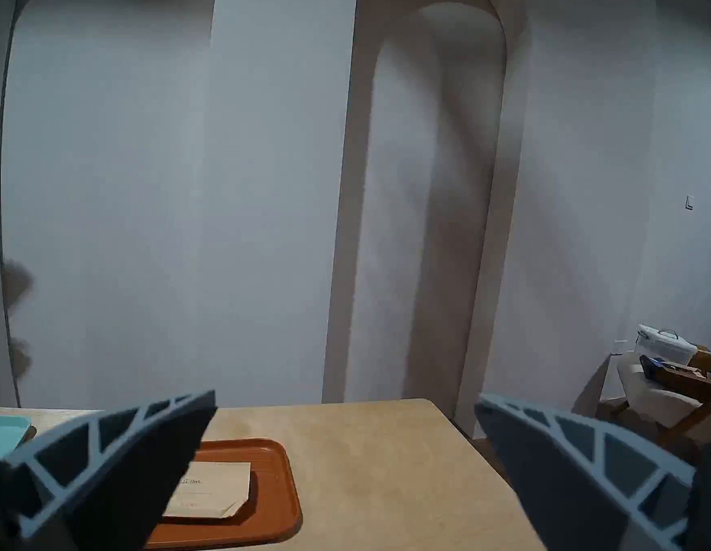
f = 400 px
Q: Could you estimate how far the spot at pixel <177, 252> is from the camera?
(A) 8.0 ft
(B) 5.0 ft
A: (B) 5.0 ft
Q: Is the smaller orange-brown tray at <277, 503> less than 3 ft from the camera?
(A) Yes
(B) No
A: (A) Yes
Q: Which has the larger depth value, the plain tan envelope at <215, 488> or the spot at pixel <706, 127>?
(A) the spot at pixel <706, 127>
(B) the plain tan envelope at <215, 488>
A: (A) the spot at pixel <706, 127>
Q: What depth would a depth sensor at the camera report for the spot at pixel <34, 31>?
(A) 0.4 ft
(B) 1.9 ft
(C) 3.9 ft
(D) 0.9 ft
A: (C) 3.9 ft
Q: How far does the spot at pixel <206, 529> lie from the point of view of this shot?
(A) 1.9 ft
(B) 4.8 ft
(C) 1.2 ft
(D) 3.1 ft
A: (C) 1.2 ft
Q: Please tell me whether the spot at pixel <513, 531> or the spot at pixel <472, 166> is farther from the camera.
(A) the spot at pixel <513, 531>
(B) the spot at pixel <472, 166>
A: (B) the spot at pixel <472, 166>
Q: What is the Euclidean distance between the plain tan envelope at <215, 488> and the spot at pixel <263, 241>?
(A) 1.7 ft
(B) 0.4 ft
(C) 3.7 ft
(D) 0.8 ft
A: (C) 3.7 ft
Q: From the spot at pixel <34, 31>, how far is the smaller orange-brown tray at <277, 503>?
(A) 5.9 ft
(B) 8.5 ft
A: (A) 5.9 ft
